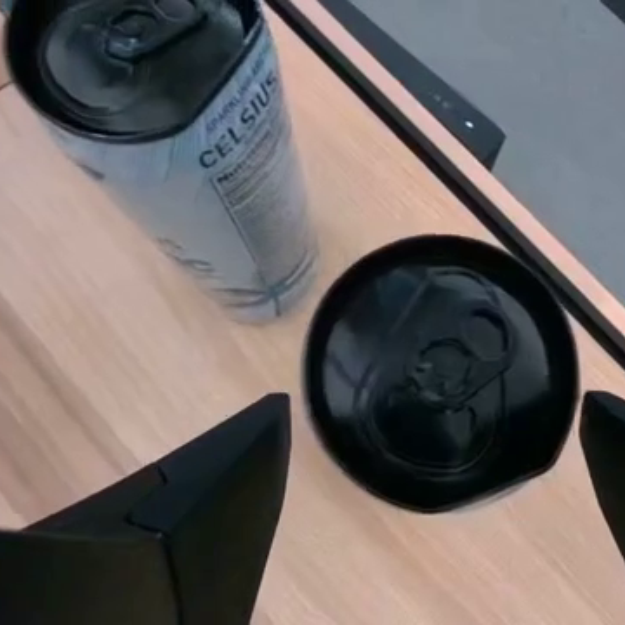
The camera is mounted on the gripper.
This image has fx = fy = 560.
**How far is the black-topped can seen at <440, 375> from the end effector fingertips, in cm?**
0.7

